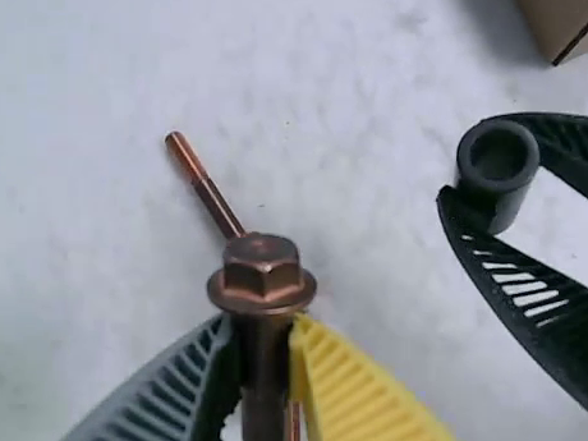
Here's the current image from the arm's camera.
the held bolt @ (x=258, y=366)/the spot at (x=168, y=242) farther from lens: The spot at (x=168, y=242).
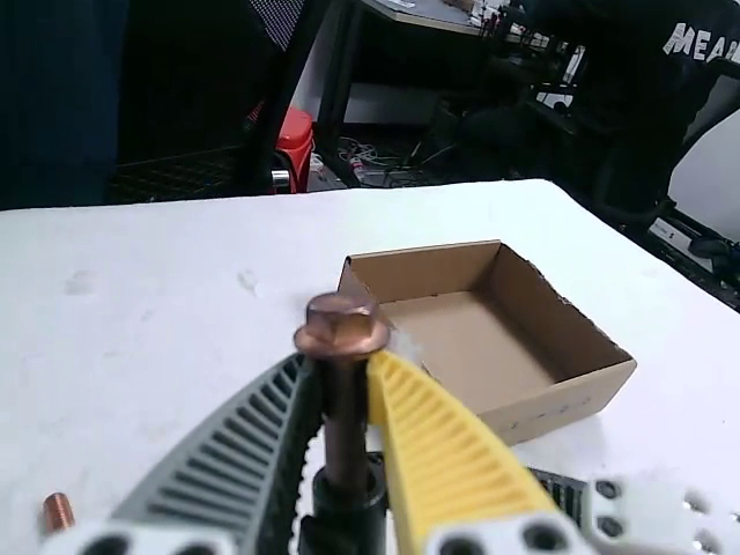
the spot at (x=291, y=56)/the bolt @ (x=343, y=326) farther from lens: The spot at (x=291, y=56).
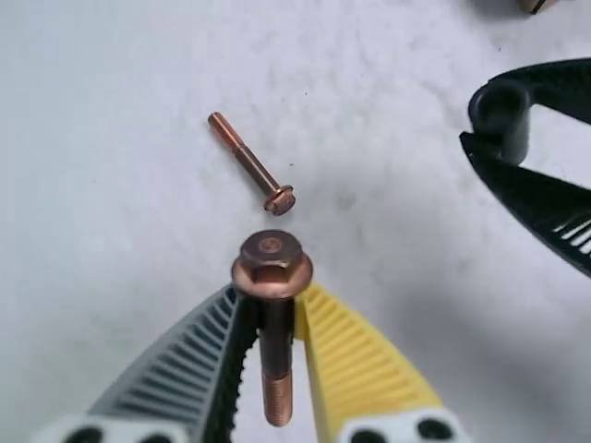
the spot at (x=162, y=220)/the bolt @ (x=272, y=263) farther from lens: The spot at (x=162, y=220).
